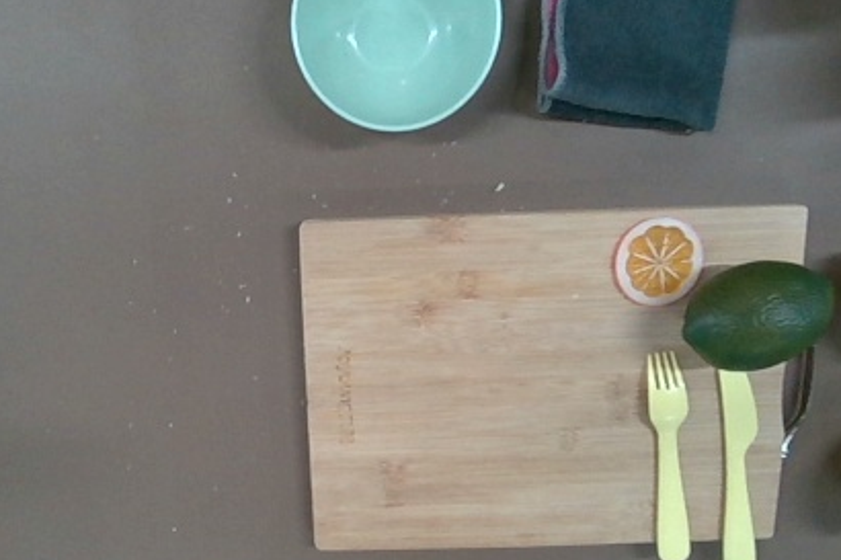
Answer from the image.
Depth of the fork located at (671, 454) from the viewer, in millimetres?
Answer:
544 millimetres
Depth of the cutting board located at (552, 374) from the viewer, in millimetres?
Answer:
537 millimetres
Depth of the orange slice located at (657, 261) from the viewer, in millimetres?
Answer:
512 millimetres
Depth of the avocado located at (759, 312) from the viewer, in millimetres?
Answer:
463 millimetres
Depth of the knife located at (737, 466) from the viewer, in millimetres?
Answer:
545 millimetres
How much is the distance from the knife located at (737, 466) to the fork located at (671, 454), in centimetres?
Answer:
4.7 centimetres
